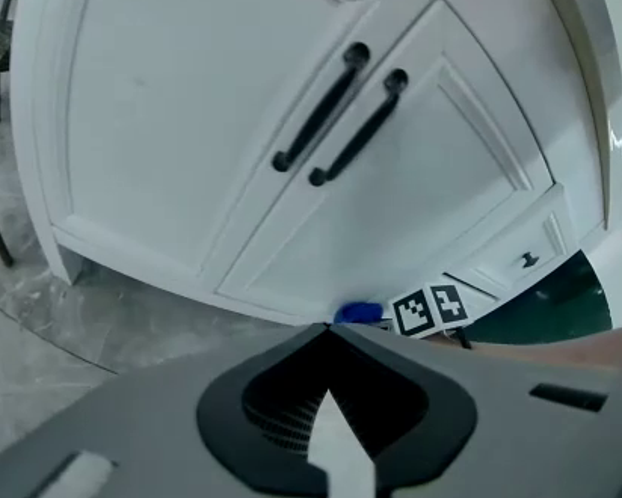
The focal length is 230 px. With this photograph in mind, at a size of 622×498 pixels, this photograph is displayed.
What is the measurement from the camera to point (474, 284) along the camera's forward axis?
0.385m

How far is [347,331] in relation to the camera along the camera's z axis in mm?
101

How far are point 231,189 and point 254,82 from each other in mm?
108

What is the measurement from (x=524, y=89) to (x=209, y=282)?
46.8cm

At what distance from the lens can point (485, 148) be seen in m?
0.182

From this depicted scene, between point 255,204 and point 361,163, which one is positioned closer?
point 361,163

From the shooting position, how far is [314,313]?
0.429 metres

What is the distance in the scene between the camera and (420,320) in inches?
10.24

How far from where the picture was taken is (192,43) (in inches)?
4.70

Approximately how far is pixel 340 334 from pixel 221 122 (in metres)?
0.184

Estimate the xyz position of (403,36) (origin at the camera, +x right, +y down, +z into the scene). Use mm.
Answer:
(66, -154, 115)

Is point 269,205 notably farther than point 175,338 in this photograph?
No

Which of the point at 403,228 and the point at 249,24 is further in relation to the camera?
the point at 403,228

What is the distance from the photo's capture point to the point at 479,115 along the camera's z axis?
0.510 feet

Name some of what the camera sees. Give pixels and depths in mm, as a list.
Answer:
- black bar handle [320,107]: 142 mm

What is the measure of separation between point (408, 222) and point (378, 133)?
0.125 meters

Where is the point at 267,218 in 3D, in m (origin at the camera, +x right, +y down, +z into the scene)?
(-0.048, -0.034, 0.250)

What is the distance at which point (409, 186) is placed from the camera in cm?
22.1
